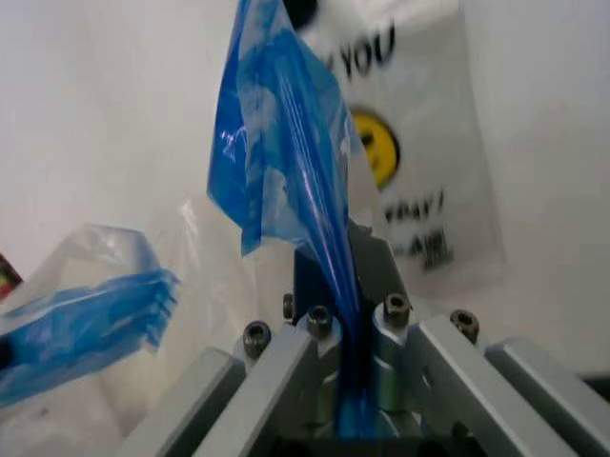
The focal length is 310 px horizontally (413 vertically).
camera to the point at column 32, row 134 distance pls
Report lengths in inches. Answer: 20.3in.
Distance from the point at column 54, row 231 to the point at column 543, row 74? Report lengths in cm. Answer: 80.8cm.
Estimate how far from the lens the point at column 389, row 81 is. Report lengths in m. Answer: 0.327m.
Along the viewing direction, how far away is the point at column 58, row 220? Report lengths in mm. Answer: 593mm.
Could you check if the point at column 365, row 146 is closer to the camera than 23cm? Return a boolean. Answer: False
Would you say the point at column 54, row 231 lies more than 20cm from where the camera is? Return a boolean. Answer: True
